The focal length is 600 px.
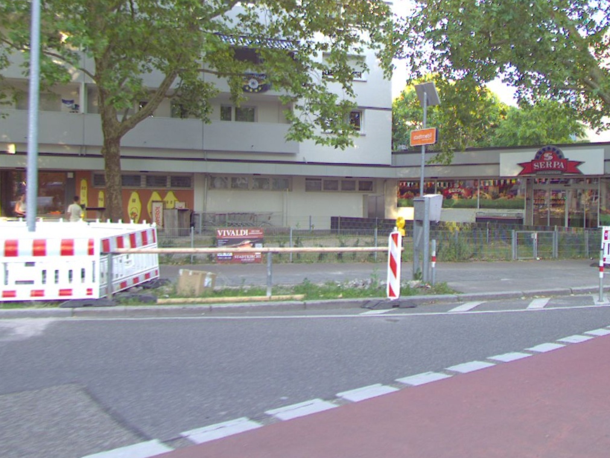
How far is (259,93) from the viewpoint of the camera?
2973cm

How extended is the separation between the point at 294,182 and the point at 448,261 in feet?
50.1

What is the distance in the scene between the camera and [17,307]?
8406 mm

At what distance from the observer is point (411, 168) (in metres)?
29.8

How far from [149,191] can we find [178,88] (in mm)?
4956

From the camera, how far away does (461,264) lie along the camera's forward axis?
15364 mm

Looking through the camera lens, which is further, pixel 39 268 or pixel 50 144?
pixel 50 144

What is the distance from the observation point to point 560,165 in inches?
998

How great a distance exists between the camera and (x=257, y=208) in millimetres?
29969

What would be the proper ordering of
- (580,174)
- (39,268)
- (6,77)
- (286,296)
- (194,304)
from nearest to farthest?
(194,304)
(286,296)
(39,268)
(6,77)
(580,174)

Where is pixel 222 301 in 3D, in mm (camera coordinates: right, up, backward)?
(-1258, -1066, -9189)

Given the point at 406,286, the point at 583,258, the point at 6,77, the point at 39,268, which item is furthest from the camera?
the point at 6,77

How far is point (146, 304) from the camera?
8.85 m

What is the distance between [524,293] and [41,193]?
28329 mm

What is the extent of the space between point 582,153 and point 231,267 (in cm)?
1744

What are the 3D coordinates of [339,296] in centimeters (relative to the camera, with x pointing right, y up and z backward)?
(56, -107, -1000)

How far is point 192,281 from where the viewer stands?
9.86m

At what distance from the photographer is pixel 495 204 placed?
96.2 feet

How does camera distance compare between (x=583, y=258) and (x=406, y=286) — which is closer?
(x=406, y=286)

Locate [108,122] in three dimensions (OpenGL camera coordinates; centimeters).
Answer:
(-729, 382, -2201)

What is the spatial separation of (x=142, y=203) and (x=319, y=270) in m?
16.8

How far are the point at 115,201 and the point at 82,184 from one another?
551cm

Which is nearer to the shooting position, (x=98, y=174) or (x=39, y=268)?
(x=39, y=268)
